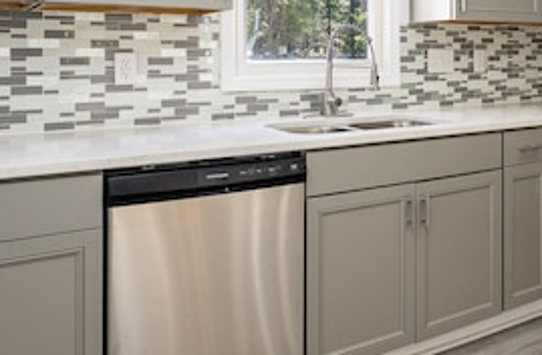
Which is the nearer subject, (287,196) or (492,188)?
(287,196)

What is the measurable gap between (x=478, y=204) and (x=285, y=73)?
3.38 feet

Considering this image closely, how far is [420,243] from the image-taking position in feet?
8.46

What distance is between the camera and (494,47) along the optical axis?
11.7 ft

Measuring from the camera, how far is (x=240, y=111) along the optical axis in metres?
2.87

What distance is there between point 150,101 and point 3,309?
3.37 ft

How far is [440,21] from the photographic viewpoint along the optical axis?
3092 millimetres

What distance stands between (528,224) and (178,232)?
1640 mm

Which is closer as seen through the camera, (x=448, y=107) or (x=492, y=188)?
(x=492, y=188)

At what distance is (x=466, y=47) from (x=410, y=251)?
4.71 feet

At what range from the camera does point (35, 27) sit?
8.05ft

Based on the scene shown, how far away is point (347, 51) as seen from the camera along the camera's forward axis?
318 centimetres

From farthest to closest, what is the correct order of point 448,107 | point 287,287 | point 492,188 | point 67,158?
point 448,107 → point 492,188 → point 287,287 → point 67,158

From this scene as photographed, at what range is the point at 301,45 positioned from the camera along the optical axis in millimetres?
3054

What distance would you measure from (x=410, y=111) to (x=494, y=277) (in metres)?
0.91

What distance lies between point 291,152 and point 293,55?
0.92 m

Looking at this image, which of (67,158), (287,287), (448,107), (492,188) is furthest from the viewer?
(448,107)

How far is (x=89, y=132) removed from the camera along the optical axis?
8.37 ft

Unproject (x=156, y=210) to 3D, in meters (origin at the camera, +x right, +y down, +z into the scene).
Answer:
(-0.33, 0.09, 2.05)

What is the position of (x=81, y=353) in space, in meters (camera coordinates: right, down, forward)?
(-0.52, 0.48, 2.02)

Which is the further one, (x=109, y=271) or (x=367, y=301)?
(x=367, y=301)

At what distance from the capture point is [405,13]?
3.23 metres

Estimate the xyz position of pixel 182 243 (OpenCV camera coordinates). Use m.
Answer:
(-0.26, 0.19, 2.10)
